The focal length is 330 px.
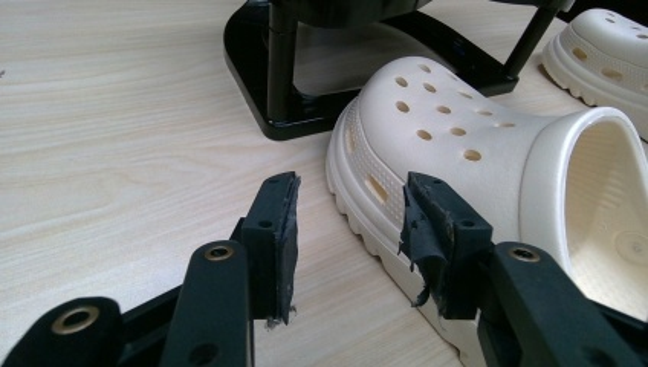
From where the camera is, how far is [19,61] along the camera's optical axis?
0.26 meters

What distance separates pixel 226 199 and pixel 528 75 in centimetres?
35.9

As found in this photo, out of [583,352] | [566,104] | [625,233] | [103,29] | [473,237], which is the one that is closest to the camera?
[583,352]

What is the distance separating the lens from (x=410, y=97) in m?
0.19

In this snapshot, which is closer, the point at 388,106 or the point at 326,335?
the point at 326,335

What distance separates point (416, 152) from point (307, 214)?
78 millimetres

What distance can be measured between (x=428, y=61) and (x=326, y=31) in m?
0.19

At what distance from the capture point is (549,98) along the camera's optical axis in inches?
13.50

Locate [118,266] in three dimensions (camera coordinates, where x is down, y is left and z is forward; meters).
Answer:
(0.042, 0.104, 0.167)

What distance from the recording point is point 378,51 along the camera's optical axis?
1.173ft

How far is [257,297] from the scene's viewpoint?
7.8 centimetres

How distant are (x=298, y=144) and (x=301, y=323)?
128 millimetres

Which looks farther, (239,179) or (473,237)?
(239,179)

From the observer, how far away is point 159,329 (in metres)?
0.06

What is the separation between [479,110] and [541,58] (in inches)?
12.51

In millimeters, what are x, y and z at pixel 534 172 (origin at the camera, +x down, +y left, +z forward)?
(-4, -78, 122)

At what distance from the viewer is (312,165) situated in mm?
232

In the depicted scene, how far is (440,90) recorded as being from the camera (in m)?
0.19

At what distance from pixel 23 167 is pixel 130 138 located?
0.195 feet

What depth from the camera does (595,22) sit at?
32.4cm

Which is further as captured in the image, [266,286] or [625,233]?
[625,233]

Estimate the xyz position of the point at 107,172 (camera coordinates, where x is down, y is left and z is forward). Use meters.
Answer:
(-0.007, 0.134, 0.204)

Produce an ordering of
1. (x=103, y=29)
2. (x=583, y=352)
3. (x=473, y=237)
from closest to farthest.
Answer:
1. (x=583, y=352)
2. (x=473, y=237)
3. (x=103, y=29)
